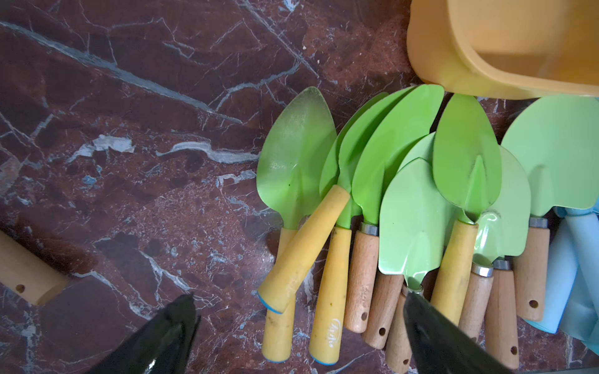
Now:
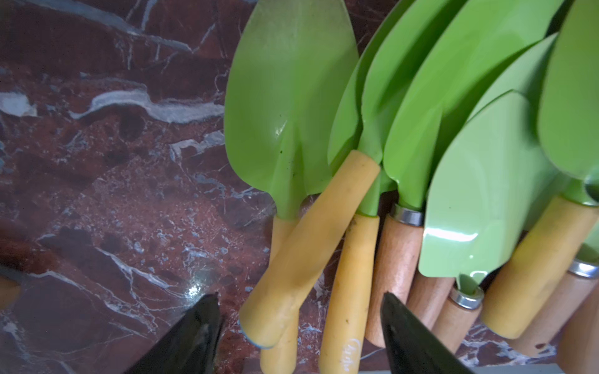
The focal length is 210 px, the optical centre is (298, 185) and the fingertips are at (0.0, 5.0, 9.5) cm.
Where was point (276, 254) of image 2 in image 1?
[283, 251]
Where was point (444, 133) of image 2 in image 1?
[386, 179]
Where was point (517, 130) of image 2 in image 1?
[425, 179]
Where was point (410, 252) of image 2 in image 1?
[371, 254]
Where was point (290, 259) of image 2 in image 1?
[295, 248]
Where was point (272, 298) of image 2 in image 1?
[283, 273]
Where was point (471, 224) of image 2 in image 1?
[407, 234]
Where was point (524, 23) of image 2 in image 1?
[419, 125]
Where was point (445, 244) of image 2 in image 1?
[393, 248]
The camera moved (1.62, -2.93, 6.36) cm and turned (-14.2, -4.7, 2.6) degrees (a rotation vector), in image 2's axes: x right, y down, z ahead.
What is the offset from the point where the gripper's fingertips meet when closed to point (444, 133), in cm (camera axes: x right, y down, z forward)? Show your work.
Match in image 1: (386, 179)
Lens distortion: small
Corrected for the turn = (386, 179) rotated by (14.2, 4.7, -2.6) degrees = (410, 119)
Parallax in x = 410 - 444 = -34 px
Pixels from centre = 410 - 298 = 112 px
Depth = (focal length × move right - pixels from centre × move ahead) / parallax = (210 × 1.62 - 112 × 6.36) / (-34) = (340.2 - 712.32) / (-34) = -372.12 / (-34) = 10.9 cm
Right of the camera = (x - centre x) × depth / focal length = (444 - 298) × 10.9 / 210 = 7.6 cm
Down from the camera = (y - centre y) × depth / focal length = (133 - 185) × 10.9 / 210 = -2.7 cm
Offset = (right, down, depth) - fingertips = (7.6, -2.7, 10.9) - (0.0, 5.0, 9.5) = (7.6, -7.7, 1.4) cm
Is that point where the fingertips would close? no
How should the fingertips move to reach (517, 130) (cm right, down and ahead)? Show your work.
Match in image 1: (425, 179)
Lens distortion: small
Corrected for the turn = (425, 179) rotated by (14.2, 4.7, -2.6) degrees = (455, 117)
Parallax in x = 455 - 517 = -62 px
Pixels from centre = 455 - 298 = 157 px
Depth = (focal length × move right - pixels from centre × move ahead) / parallax = (210 × 1.62 - 157 × 6.36) / (-62) = (340.2 - 998.52) / (-62) = -658.32 / (-62) = 10.6 cm
Right of the camera = (x - centre x) × depth / focal length = (517 - 298) × 10.6 / 210 = 11.1 cm
Down from the camera = (y - centre y) × depth / focal length = (130 - 185) × 10.6 / 210 = -2.8 cm
Offset = (right, down, depth) - fingertips = (11.1, -2.8, 10.6) - (0.0, 5.0, 9.5) = (11.1, -7.8, 1.1) cm
Is that point where the fingertips would close? no
